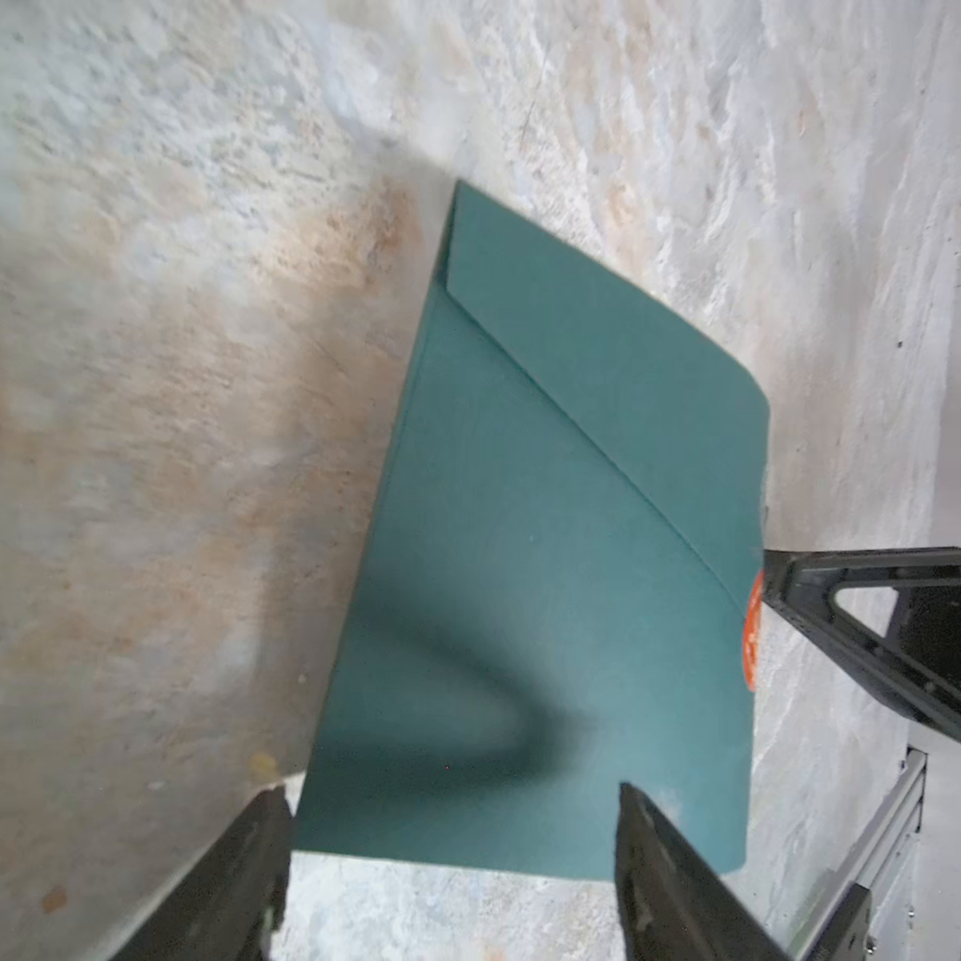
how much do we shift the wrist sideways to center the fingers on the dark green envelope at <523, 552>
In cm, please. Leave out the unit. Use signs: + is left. -1.4
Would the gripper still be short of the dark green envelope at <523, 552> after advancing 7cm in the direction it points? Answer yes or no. no
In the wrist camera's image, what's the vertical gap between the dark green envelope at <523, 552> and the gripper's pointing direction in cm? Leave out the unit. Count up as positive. 2.5
